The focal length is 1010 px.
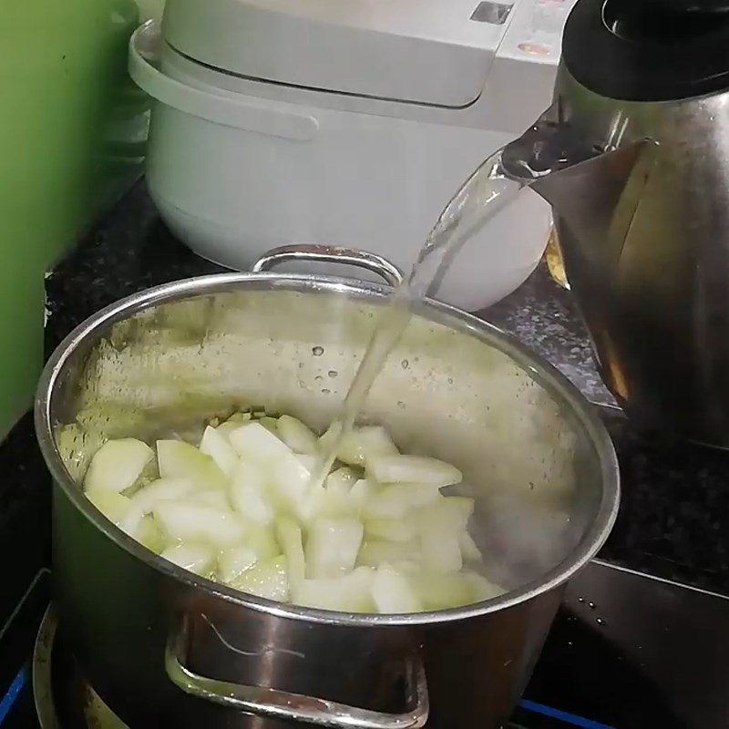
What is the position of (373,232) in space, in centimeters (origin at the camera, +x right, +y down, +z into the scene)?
(1, -10, 73)

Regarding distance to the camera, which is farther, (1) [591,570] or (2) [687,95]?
(1) [591,570]

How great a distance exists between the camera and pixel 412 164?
69cm

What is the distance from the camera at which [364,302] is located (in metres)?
0.69

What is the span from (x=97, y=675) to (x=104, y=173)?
45 cm

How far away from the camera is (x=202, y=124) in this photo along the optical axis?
2.34ft

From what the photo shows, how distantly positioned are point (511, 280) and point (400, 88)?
0.58 ft

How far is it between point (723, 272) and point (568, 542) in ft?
0.73

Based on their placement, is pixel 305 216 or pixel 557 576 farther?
pixel 305 216

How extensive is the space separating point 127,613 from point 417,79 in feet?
1.27

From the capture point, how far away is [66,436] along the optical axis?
0.61m

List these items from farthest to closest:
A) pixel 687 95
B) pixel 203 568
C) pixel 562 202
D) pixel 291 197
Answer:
pixel 291 197 > pixel 203 568 > pixel 562 202 > pixel 687 95

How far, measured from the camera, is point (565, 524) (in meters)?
0.64

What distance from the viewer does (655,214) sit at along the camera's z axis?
0.47 meters

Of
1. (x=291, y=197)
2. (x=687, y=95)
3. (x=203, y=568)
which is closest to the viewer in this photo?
(x=687, y=95)

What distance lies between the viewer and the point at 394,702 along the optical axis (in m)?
0.49

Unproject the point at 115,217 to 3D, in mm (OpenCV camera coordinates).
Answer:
(-213, -126, 860)

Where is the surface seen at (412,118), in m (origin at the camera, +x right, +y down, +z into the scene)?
(0.03, -0.17, 0.68)

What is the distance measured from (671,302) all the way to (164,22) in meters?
0.43

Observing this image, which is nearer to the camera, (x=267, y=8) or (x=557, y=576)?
(x=557, y=576)

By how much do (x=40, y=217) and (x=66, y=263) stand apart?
6 centimetres

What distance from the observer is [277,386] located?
75cm

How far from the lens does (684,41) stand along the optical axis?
42 centimetres
